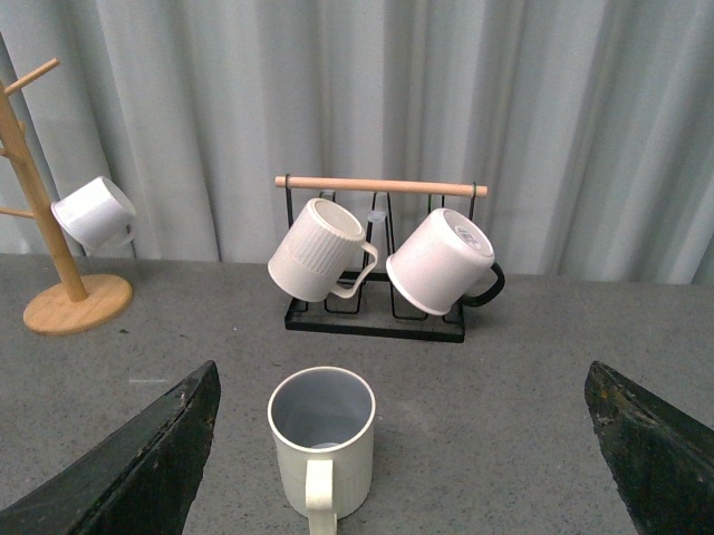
How much farther away does pixel column 26, row 386 sit than the cup seen at column 321, row 440?
~2.6 inches.
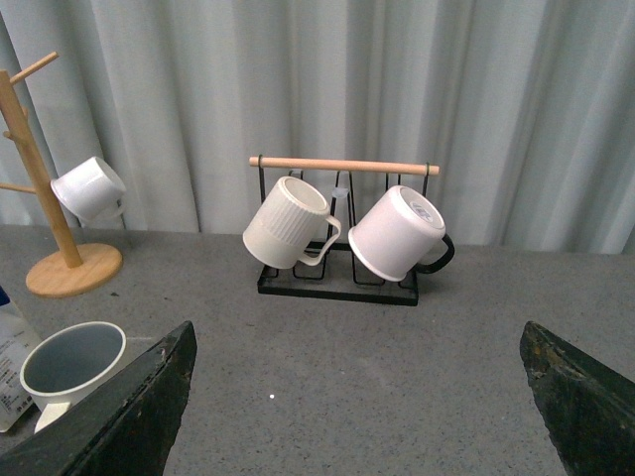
How much farther away does pixel column 457, row 33 sit than the cup seen at column 72, row 365?
~7.1 inches.
